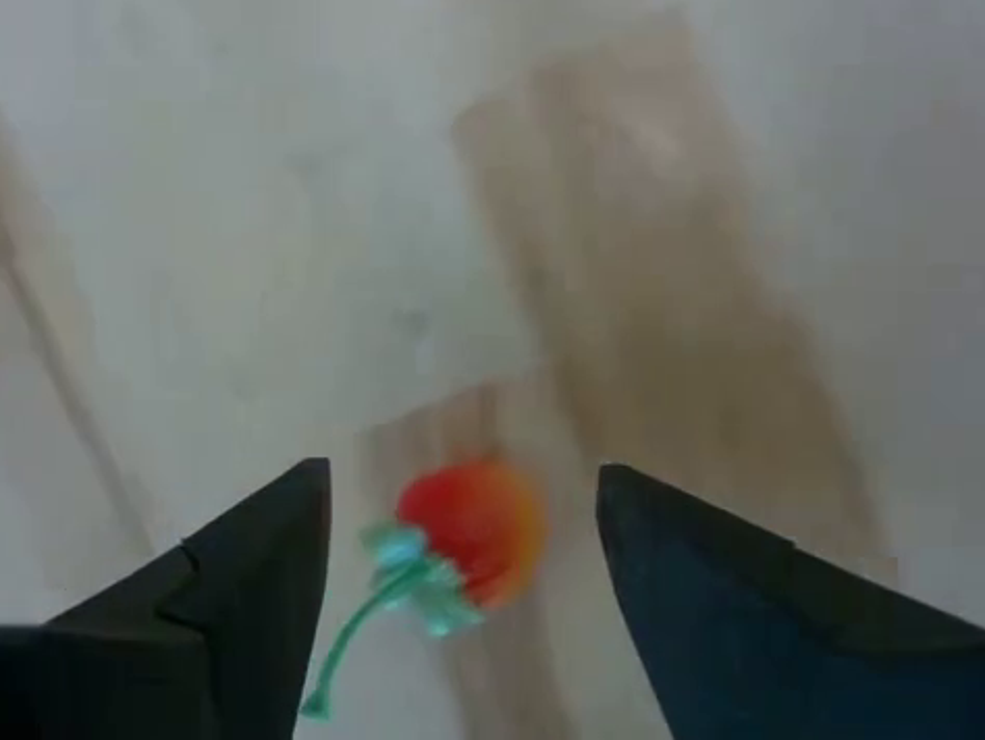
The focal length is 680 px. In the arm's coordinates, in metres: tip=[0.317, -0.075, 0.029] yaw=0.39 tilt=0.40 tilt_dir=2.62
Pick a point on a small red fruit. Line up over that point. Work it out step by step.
Small red fruit: at (474, 526)
Going straight down, the gripper lands at: (480, 473)
Error right in the image ≈ 0.000 m
Error up in the image ≈ -0.009 m
Image right, in the arm's axes = (cos(yaw), sin(yaw)) = (cos(0.39), sin(0.39)) = (0.925, 0.380)
Image up, in the arm's axes = (-sin(yaw), cos(yaw)) = (-0.380, 0.925)
Move = error right * image right + error up * image up = 0.000 * (0.925, 0.380) + (-0.009) * (-0.380, 0.925) = (0.003, -0.008) m
New position = tip + move = (0.317, -0.075) + (0.003, -0.008) = (0.320, -0.083) m
Length of the move = sqrt(0.003^2 + (-0.008)^2) = 0.009 m
Lined up to begin with (within 0.02 m)? 0.009 < 0.02, so yes
